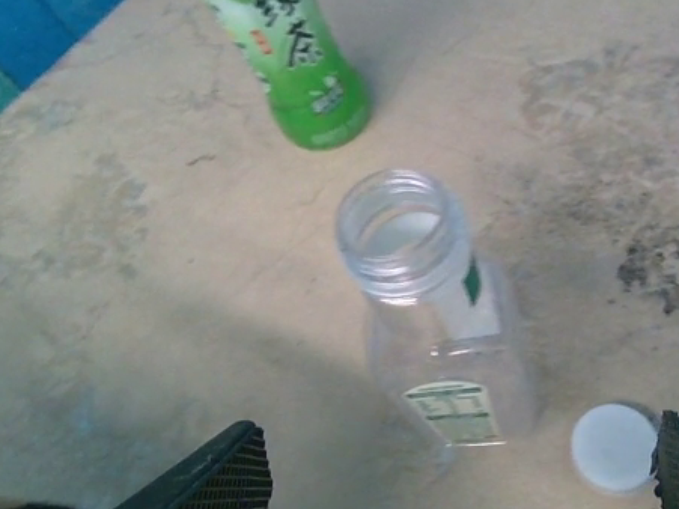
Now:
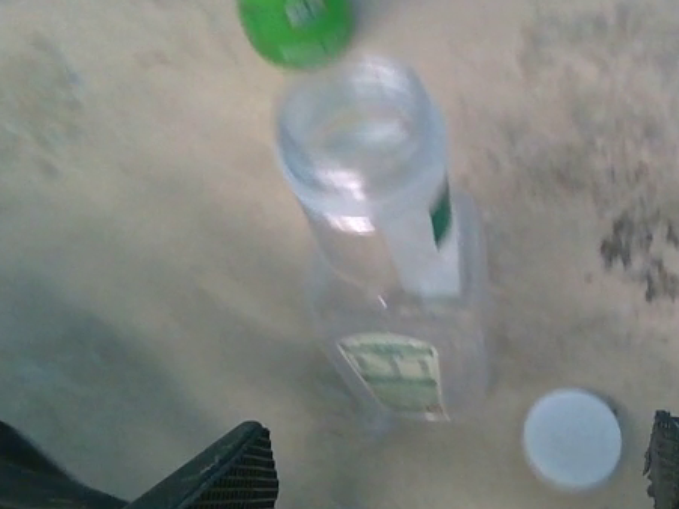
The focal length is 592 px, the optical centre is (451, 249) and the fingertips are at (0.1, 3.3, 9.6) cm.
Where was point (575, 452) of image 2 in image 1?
[619, 458]
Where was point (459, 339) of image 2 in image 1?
[503, 374]
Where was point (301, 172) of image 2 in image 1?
[356, 267]
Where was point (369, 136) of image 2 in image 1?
[405, 231]
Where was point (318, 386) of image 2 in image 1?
[389, 431]
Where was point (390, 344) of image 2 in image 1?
[445, 387]
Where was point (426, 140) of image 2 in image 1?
[451, 224]
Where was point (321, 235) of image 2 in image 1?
[378, 310]
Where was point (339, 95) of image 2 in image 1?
[377, 200]
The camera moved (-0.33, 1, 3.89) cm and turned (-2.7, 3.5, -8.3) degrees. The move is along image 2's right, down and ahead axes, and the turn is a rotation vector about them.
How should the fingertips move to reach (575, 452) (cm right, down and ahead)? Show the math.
Match in image 1: (619, 458)
Lens distortion: small
Without the rotation = (619, 458) rotated by (2.7, -3.5, 8.3) degrees = (550, 443)
Disparity in x = 550 - 575 = -25 px
Pixels from centre = 550 - 451 = 99 px
Depth = (focal length * move right - pixels from centre * move ahead) / disparity = (592 * (-0.33) - 99 * 3.89) / (-25) = (-195.36 - 385.11) / (-25) = -580.47 / (-25) = 23.2 cm
Right of the camera = (x - centre x) * depth / focal length = (575 - 451) * 23.2 / 592 = 4.9 cm
Down from the camera = (y - centre y) * depth / focal length = (452 - 249) * 23.2 / 592 = 8.0 cm
Offset = (right, down, depth) - fingertips = (4.9, 8.0, 23.2) - (0.1, 3.3, 9.6) = (4.8, 4.7, 13.6) cm
Between the fingers? no
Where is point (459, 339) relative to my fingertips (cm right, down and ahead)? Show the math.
Match in image 1: (503, 374)
Lens distortion: small
Without the rotation = (503, 374) rotated by (2.7, -3.5, 8.3) degrees = (450, 348)
Disparity in x = 450 - 459 = -9 px, too small to triangulate
Depth by eye ≈ 18.5 cm
Right of the camera = (x - centre x) * depth / focal length = (459 - 451) * 18.5 / 592 = 0.2 cm
Down from the camera = (y - centre y) * depth / focal length = (339 - 249) * 18.5 / 592 = 2.8 cm
Offset = (right, down, depth) - fingertips = (0.2, 2.8, 18.5) - (0.1, 3.3, 9.6) = (0.1, -0.5, 8.9) cm
Between the fingers? no
